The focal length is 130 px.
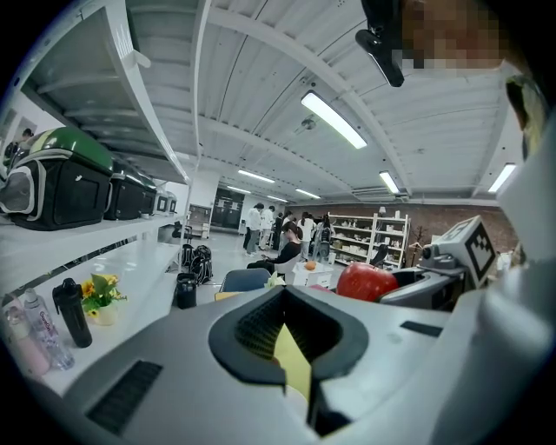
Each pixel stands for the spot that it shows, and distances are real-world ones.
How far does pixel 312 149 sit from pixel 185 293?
11.176 ft

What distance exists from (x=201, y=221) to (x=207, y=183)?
1.524 metres

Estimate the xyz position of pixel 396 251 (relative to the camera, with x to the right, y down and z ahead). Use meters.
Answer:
(3.502, 0.906, 3.125)

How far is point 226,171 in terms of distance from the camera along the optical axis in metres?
4.804

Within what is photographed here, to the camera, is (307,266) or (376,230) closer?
(307,266)

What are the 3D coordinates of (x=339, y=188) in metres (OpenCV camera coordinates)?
(2.206, -1.238, 4.553)

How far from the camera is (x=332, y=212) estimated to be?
523.7 centimetres

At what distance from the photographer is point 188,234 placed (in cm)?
288.1

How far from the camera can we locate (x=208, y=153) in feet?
11.736

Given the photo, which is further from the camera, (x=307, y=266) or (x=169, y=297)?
(x=307, y=266)

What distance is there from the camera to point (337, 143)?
90.64 inches

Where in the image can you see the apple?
(367, 282)

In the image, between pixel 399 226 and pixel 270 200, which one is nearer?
pixel 399 226

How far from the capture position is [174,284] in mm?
1261

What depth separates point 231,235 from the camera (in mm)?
5349

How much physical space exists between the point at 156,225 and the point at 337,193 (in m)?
5.303

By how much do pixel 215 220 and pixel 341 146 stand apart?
4993 millimetres

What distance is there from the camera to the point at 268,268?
64.19 inches
